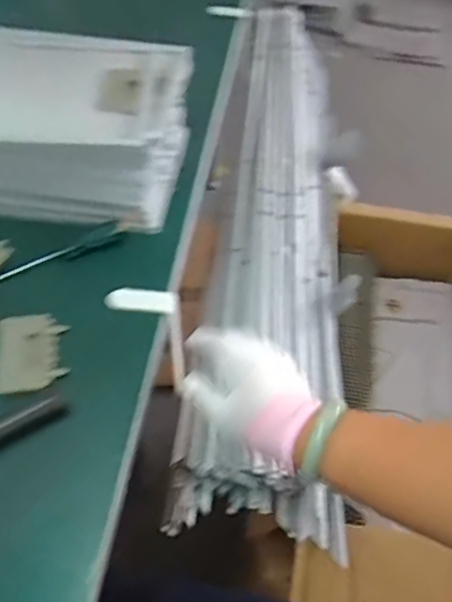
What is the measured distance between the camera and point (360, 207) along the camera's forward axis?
1098 mm

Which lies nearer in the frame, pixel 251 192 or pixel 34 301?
pixel 34 301

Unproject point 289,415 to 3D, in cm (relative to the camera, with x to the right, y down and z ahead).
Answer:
(5.1, 9.1, 44.1)

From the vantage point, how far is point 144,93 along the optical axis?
65.1 cm

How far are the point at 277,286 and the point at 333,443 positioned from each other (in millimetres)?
335

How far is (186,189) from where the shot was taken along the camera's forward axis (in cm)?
69.0

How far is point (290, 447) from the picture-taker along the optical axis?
43.8 cm

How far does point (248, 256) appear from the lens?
2.581ft

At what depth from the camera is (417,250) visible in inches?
39.87

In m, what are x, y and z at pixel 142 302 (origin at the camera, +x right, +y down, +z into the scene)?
(-0.080, 0.003, 0.557)

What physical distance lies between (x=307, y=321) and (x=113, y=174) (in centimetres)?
29.1

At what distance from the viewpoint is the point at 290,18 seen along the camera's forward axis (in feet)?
4.029

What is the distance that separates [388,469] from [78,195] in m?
0.419

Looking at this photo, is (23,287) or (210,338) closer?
(210,338)

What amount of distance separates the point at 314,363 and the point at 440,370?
1.018 feet

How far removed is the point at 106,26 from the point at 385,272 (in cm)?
87.9

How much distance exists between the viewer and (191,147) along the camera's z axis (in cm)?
72.8

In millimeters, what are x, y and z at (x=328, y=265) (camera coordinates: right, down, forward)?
(149, -50, 827)

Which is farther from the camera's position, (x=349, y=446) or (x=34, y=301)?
(x=34, y=301)

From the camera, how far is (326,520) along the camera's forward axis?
1.773 feet

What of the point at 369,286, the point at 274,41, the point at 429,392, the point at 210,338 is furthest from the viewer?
the point at 274,41

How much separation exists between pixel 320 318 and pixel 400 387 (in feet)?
0.802

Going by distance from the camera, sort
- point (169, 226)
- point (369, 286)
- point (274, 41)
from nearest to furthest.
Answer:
point (169, 226) < point (369, 286) < point (274, 41)
